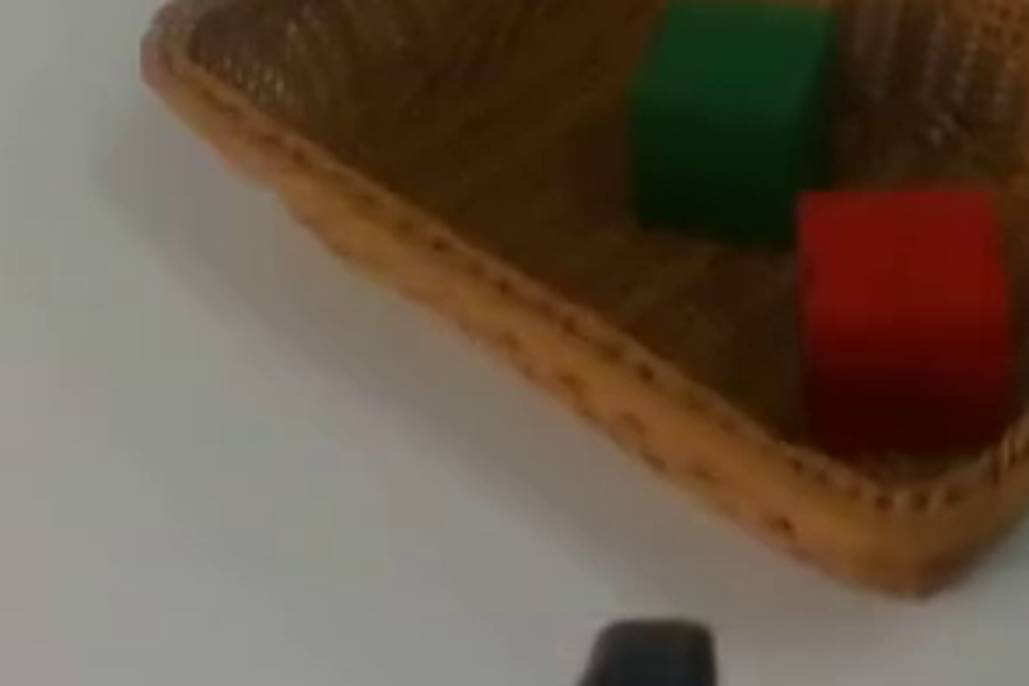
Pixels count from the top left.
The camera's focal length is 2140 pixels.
Jaw opening for the red cube located at (908,292)? Give it in cm. Tell me briefly.
Answer:
About 4.9 centimeters, judging by the image.
Next, the distance between the red cube located at (908,292) and the basket located at (411,64). Give it in cm. Tell me briefly.
Answer:
Around 21.0 centimeters, point to point.
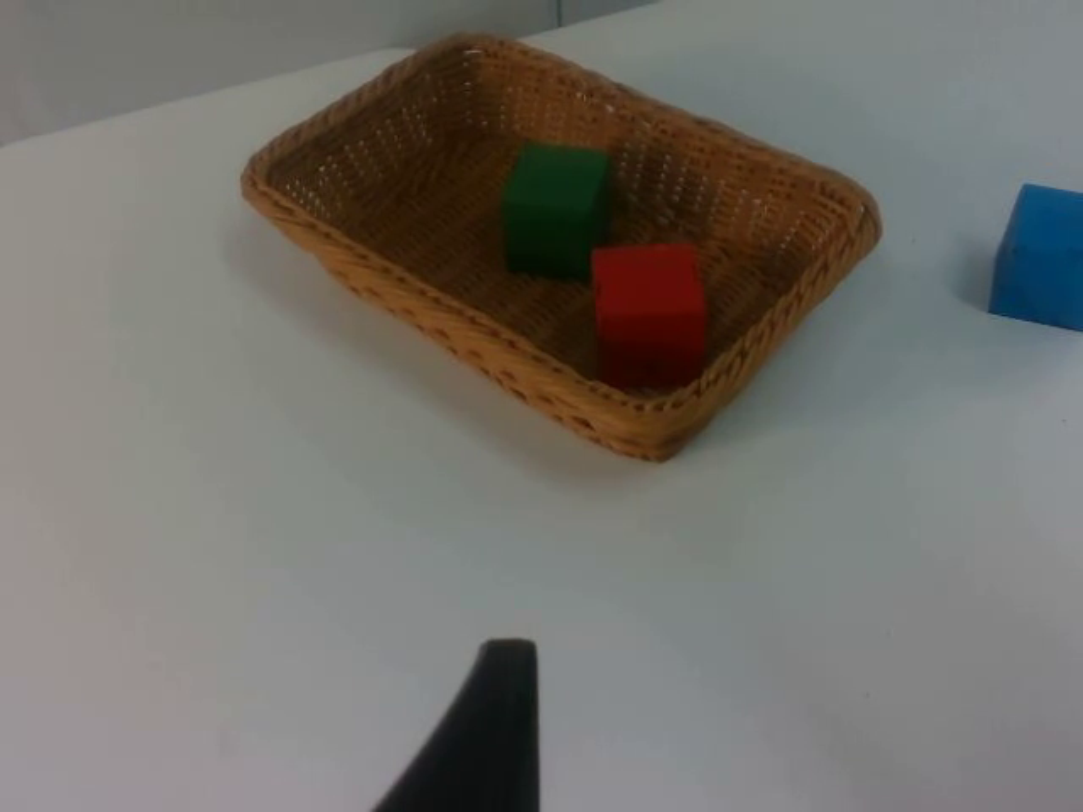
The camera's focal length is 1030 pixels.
Next, the distance between the red cube located at (648,288) and the basket located at (384,185). Give it in cm. Tell me briefly.
Answer:
Around 20.7 centimeters, point to point.
